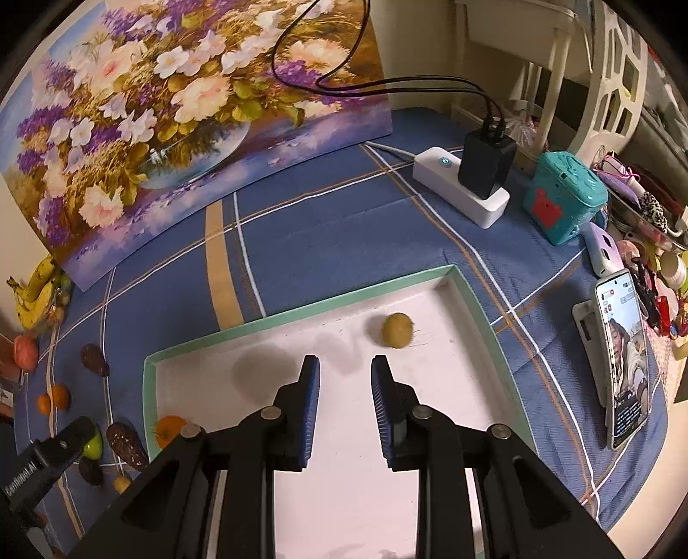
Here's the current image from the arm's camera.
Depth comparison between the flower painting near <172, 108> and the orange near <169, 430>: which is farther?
flower painting

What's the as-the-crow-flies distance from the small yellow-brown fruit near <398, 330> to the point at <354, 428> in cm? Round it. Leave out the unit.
8

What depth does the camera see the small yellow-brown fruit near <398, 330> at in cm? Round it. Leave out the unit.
19

